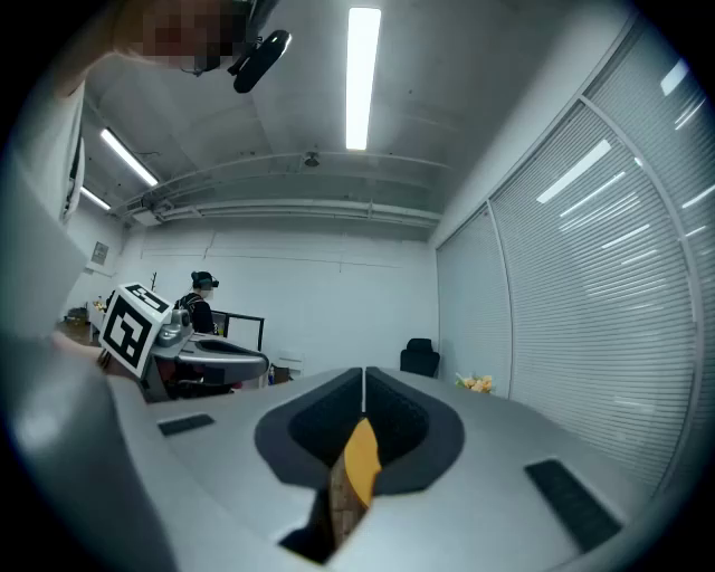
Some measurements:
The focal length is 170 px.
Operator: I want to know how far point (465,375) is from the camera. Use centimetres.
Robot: Estimated at 141.1 centimetres.
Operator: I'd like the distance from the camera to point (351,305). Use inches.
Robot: 93.9 inches, roughly.
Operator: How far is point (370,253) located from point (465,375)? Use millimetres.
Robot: About 2056 millimetres apart.
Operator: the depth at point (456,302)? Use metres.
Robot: Depth: 1.773 metres.
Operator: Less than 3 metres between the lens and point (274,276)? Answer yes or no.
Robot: Yes
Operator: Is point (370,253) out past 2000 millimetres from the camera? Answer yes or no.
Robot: Yes
